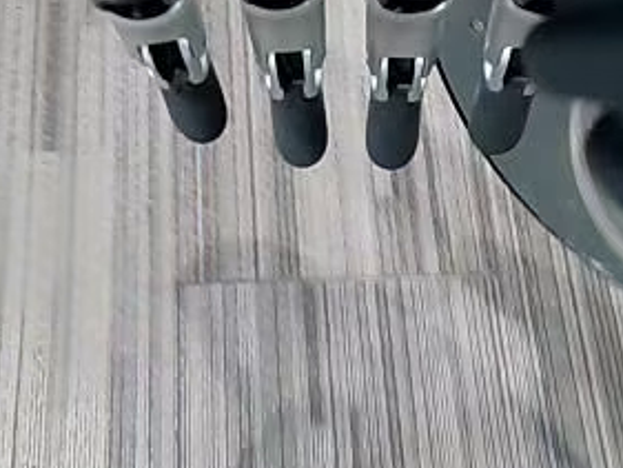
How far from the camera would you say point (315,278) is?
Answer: 59.1 cm
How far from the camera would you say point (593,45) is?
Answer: 5.9 cm
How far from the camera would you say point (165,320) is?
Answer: 56.6 cm
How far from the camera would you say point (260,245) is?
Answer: 59.5 cm
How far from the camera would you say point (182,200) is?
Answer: 60.0 cm
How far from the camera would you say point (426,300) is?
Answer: 59.7 cm
